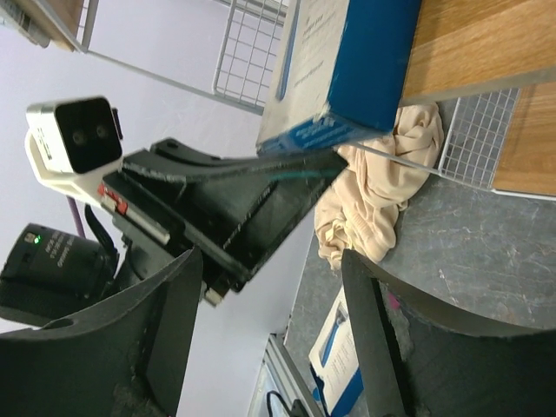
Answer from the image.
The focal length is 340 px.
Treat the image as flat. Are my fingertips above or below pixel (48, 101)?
below

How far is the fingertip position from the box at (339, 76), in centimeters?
7.9

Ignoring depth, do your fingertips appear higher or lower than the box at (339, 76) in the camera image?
lower

